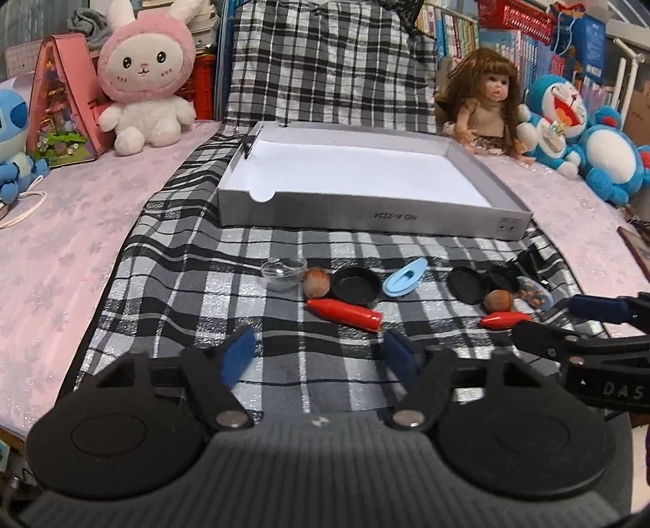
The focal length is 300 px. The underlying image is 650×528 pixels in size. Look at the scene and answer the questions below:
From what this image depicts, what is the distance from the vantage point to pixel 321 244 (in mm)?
237

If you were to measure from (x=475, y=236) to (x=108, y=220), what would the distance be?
360mm

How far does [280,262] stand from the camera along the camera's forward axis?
0.713 feet

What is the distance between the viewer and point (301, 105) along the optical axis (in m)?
0.488

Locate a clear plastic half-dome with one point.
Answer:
[283,273]

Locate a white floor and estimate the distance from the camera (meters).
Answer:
(359, 169), 0.359 meters

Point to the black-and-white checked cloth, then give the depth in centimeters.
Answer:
(170, 308), 17.1 centimeters

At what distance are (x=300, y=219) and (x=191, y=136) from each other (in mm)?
345

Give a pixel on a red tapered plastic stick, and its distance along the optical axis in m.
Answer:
(343, 315), 0.176 m

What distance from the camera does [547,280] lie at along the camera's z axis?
0.225m

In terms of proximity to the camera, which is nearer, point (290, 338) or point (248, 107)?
point (290, 338)

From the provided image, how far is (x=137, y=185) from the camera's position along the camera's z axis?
1.002 feet

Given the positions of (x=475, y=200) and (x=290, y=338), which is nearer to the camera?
(x=290, y=338)

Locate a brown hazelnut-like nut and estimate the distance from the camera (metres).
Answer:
(316, 280), 0.188 metres

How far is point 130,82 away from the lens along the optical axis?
334 millimetres

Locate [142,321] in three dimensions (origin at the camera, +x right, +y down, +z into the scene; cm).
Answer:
(-10.9, 3.9, 15.9)

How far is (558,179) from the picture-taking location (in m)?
0.480

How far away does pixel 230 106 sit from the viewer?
461 millimetres

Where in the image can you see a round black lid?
[355, 284]

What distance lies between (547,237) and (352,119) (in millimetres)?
382

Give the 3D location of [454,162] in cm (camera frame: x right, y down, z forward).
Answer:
(20.2, -14.6, 41.3)

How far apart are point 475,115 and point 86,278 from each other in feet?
2.141

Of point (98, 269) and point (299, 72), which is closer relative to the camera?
point (98, 269)
